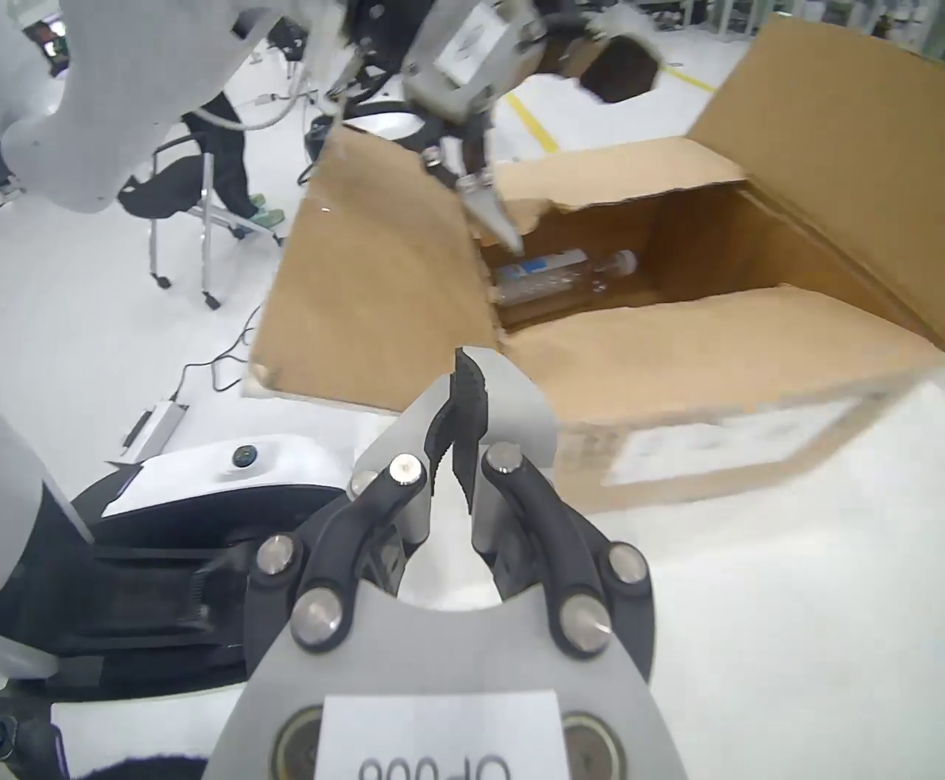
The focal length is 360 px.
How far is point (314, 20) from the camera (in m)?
0.162
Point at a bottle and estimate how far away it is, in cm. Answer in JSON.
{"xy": [540, 277], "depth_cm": 39.3}
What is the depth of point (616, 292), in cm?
42.7
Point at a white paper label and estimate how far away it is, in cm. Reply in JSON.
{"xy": [467, 49], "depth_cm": 16.7}
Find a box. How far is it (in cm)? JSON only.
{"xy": [743, 399], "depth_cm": 16.5}
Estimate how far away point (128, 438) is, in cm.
109.3
